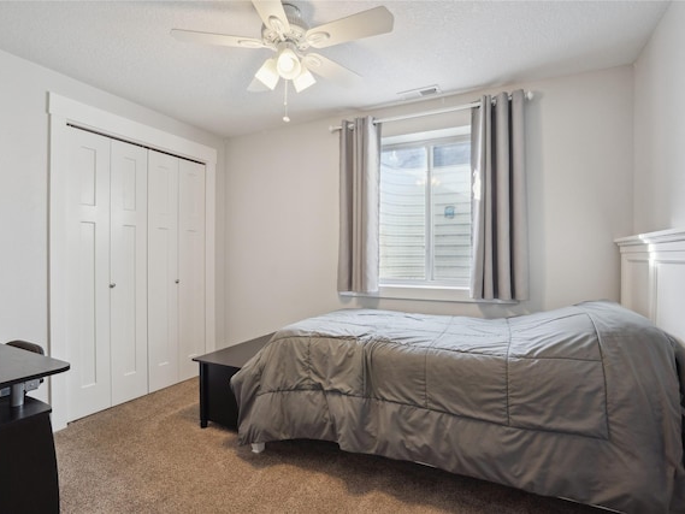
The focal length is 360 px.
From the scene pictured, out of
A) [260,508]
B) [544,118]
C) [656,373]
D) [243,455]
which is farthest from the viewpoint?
[544,118]

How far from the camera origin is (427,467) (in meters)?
1.93

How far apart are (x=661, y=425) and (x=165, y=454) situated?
2374 mm

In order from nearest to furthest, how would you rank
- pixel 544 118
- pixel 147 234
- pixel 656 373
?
pixel 656 373, pixel 544 118, pixel 147 234

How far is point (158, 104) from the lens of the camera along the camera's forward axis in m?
2.98

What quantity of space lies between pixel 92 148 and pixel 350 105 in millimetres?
1992

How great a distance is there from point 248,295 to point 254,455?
187 centimetres

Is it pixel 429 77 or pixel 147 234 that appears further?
pixel 147 234

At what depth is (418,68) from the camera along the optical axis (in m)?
2.38

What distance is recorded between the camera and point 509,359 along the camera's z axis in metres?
1.54

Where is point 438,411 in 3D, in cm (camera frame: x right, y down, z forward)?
(44, 70, 164)

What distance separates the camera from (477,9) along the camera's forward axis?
1.81m

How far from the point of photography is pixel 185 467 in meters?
1.96

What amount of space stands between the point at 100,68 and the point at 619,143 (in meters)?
3.41

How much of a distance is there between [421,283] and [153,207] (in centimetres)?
238

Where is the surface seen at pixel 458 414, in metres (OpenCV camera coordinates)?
(0.51, 0.70, 1.59)

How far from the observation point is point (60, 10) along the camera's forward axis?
186cm

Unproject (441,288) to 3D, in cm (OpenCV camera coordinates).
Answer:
(77, 24, 282)

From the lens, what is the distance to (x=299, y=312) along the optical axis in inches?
135

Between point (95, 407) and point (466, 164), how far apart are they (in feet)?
11.0

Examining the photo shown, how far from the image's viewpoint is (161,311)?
3236mm

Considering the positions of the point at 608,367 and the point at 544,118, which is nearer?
the point at 608,367

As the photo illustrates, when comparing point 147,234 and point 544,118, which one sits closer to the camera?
point 544,118
